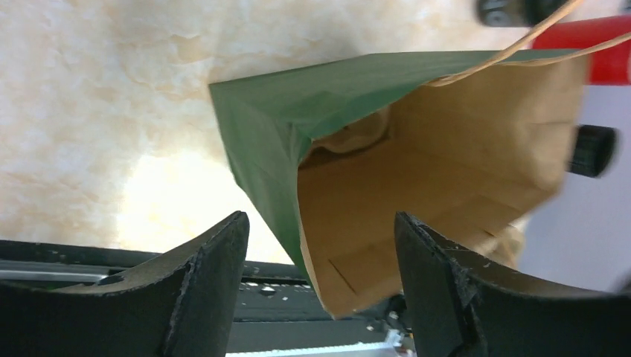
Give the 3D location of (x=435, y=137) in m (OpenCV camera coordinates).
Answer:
(0.132, -0.047, 0.367)

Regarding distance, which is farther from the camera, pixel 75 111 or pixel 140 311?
pixel 75 111

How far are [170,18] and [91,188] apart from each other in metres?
0.199

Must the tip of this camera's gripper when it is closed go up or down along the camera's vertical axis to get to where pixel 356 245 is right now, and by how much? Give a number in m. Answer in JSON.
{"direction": "down", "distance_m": 0.039}

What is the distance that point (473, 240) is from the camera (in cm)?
26.0

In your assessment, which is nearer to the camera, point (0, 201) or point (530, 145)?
point (530, 145)

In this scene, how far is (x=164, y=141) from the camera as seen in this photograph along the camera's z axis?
1.188 ft

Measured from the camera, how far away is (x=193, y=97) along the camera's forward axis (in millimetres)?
363

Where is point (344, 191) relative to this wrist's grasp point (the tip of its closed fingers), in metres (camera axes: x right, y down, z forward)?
(0.027, -0.005, 0.210)

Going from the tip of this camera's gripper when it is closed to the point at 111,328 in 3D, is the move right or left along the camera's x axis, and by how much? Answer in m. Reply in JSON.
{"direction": "left", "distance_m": 0.035}

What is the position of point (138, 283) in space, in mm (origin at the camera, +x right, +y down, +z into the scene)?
(-40, 23, 70)

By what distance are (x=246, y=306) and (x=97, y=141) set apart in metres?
0.291

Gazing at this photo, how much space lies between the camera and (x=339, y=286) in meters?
0.239

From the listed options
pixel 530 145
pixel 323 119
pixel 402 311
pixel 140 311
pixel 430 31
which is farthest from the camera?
pixel 402 311

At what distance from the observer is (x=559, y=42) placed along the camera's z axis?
1.787 ft

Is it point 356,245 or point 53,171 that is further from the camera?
point 53,171

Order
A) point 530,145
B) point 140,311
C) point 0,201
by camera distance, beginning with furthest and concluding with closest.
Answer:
point 0,201 → point 530,145 → point 140,311

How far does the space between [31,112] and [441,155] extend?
0.422 metres

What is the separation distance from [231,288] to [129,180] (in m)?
0.300

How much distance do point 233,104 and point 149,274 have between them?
0.215 meters

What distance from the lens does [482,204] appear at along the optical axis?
29.5 centimetres

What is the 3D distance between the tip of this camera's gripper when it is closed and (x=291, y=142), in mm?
42

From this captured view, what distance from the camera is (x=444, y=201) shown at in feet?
1.020

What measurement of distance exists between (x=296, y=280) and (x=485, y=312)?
18.10 inches

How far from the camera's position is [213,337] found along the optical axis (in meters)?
0.103

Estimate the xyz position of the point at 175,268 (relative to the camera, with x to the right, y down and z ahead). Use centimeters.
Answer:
(-3.8, 2.3, 8.3)

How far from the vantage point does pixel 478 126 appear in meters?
0.310
